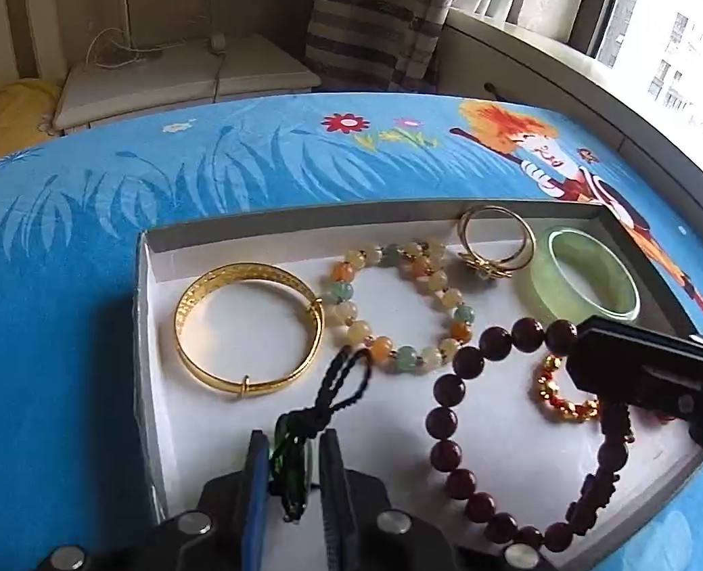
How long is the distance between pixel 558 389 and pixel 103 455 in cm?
19.6

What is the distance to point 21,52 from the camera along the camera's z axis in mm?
663

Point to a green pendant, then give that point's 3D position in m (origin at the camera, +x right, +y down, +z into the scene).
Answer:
(291,478), at (-0.016, 0.055, 0.110)

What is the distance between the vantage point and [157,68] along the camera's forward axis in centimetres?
74.0

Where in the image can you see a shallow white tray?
[153,275]

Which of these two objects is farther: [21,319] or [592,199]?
[592,199]

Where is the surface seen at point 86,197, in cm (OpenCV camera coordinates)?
(-15.4, -5.8, 20.9)

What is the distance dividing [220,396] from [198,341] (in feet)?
0.085

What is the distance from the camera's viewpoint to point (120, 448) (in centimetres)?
12.4

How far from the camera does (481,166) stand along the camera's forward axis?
1.016ft

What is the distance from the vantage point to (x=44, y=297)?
15.9cm

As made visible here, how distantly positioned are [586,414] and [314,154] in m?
0.223

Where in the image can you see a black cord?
(343, 384)

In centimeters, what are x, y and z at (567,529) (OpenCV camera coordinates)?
(7.9, 8.0, 11.3)

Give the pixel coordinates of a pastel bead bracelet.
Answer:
(398,309)

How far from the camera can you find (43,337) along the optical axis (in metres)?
0.145

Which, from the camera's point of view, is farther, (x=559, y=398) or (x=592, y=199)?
(x=592, y=199)

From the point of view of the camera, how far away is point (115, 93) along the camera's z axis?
64.9 centimetres

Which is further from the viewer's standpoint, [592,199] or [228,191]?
[592,199]

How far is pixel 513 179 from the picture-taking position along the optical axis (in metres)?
0.308

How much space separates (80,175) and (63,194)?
21mm

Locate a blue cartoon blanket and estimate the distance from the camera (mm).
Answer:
[38,247], 178 mm

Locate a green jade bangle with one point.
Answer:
[583, 282]
